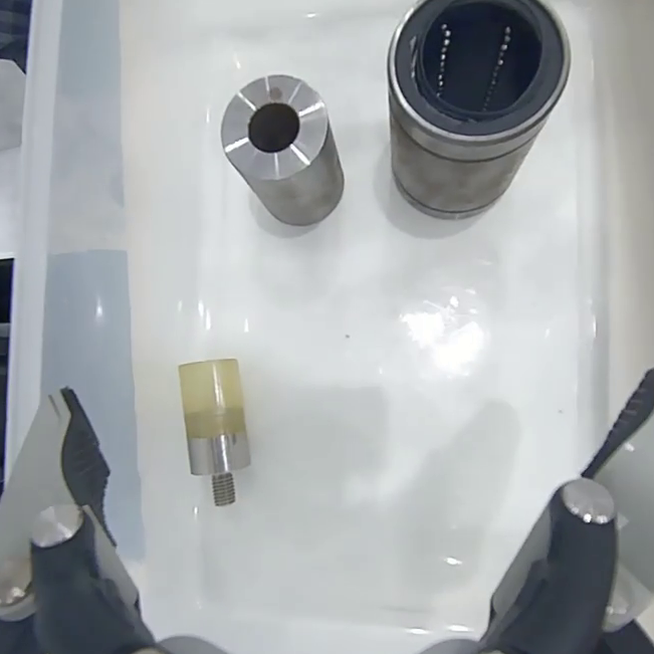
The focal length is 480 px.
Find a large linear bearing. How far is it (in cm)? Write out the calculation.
Pixel: (479, 120)
Edge pixels: (388, 52), (536, 136)
Size in the image = sqrt((536 - 388)**2 + (136 - 52)**2) = 170 px
Real size ~ 4.9 cm
Depth = focal length * real size / size in the image = 480 * 4.9 / 170 = 13.8 cm
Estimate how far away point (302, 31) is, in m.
0.212
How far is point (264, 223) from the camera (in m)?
0.212
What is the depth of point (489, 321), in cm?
19.7
